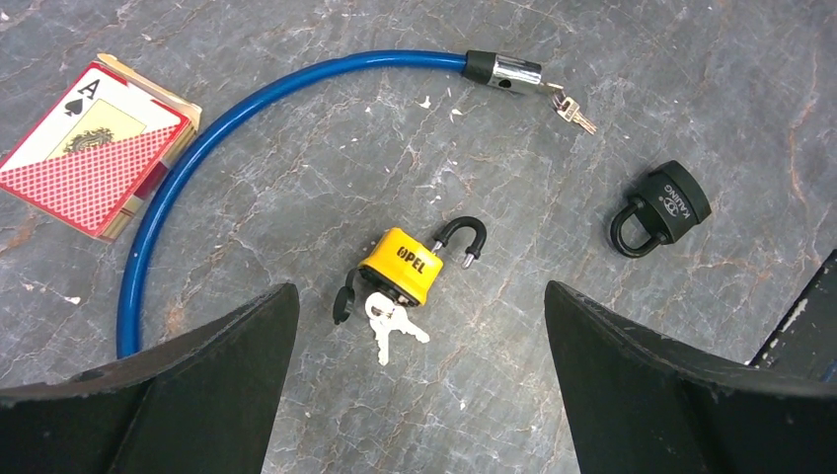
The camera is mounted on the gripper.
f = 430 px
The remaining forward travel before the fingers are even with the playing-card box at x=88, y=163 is 11.3 centimeters.
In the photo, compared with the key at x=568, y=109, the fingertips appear lower.
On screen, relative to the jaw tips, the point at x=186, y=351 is lower.
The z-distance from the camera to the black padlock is 34.6 centimeters.
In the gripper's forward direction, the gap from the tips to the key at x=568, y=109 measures 23.5 centimeters.
